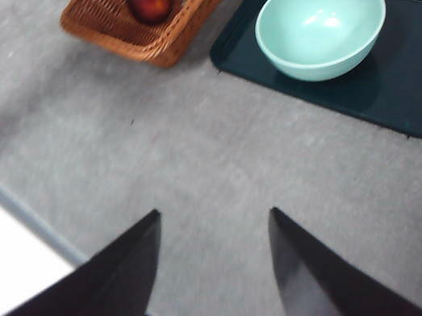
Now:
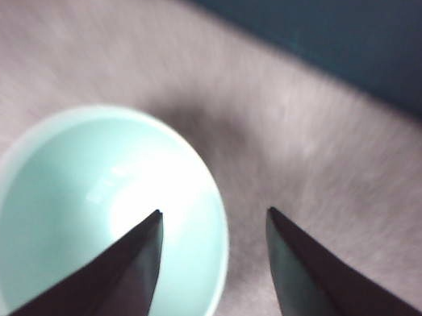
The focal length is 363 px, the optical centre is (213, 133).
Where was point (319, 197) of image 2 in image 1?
[317, 165]
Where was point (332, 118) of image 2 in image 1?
[322, 124]
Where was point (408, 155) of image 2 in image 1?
[365, 138]
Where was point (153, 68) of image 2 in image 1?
[222, 108]
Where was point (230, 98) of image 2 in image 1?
[265, 119]
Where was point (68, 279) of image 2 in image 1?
on the gripper
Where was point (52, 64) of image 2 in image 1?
[165, 111]
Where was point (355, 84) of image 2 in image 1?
[332, 105]
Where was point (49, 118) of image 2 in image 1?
[162, 138]
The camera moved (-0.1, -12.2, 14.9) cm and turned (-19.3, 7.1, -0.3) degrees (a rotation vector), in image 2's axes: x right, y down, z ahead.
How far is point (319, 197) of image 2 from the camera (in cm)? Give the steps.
Match in image 1: (317, 165)
Lens distortion: small
Corrected for the turn = (317, 165) rotated by (19.3, -7.1, 0.3) degrees = (272, 42)
Shift in y = 42 - 197 = -155 px
Pixels from centre = 42 - 133 = -91 px
Depth = (focal length * move down - pixels from centre * move ahead) / shift = (363 * (-12.2) - (-91) * 14.9) / (-155) = (-4428.6 - (-1355.9)) / (-155) = -3072.7 / (-155) = 19.8 cm
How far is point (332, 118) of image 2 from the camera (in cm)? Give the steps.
Match in image 1: (322, 124)
Lens distortion: small
Corrected for the turn = (322, 124) rotated by (19.3, -7.1, 0.3) degrees = (280, -2)
Shift in y = -2 - 118 = -120 px
Pixels from centre = -2 - 133 = -135 px
Depth = (focal length * move down - pixels from centre * move ahead) / shift = (363 * (-12.2) - (-135) * 14.9) / (-120) = (-4428.6 - (-2011.5)) / (-120) = -2417.1 / (-120) = 20.1 cm
